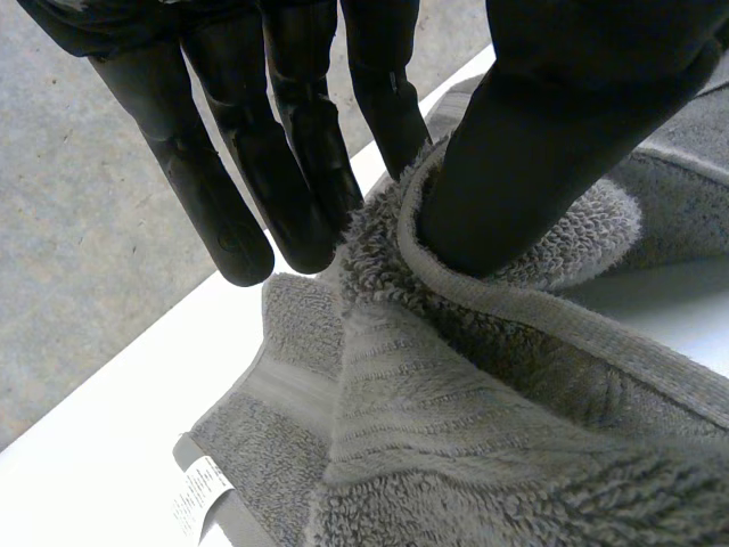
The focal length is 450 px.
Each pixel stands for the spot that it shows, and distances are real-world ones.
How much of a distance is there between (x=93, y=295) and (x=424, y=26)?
70.6cm

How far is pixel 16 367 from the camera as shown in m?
0.592

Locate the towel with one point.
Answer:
(456, 409)

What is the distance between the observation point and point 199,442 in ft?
1.012

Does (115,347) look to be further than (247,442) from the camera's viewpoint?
Yes

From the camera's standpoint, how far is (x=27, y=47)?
54.2 centimetres

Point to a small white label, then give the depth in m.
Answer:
(201, 489), 0.274 m

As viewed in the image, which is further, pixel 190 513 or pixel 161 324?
pixel 161 324

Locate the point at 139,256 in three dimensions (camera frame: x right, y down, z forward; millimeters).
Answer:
(-326, -29, 641)

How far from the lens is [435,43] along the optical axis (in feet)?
2.696

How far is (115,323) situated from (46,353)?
9.2 cm

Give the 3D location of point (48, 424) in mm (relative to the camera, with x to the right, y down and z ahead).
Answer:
(-408, 189, 570)

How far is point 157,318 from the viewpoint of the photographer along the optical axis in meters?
0.665

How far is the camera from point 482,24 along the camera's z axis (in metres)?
0.867

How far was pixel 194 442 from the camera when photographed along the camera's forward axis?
12.26 inches

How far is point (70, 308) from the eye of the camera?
610 mm

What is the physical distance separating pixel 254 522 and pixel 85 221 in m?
0.529

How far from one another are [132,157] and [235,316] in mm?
268

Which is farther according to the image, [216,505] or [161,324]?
[161,324]
